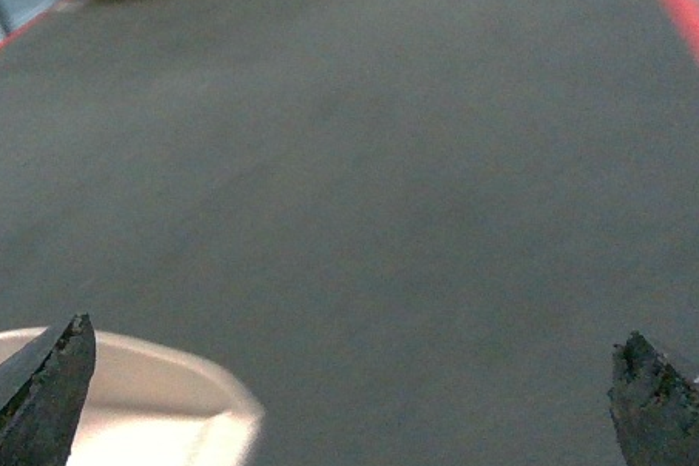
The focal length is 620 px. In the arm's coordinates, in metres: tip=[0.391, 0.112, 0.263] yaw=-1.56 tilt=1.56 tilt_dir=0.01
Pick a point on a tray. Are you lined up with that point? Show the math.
Tray: at (159, 435)
Going straight down, the gripper lands: below the picture
Gap right in the picture ~ -0.108 m
Gap up in the picture ~ 0.114 m
Picture right, in the arm's axes = (cos(yaw), sin(yaw)) = (cos(-1.56), sin(-1.56)) = (0.011, -1.000)
Picture up, in the arm's axes = (-sin(yaw), cos(yaw)) = (1.000, 0.011)
Move = gap right * picture right + gap up * picture up = -0.108 * (0.011, -1.000) + 0.114 * (1.000, 0.011) = (0.113, 0.109) m
New position = tip + move = (0.391, 0.112) + (0.113, 0.109) = (0.504, 0.221) m
Distance to move = sqrt(0.113**2 + 0.109**2) = 0.157 m
Lined up (within 0.02 m)? 0.157 >= 0.02, so no
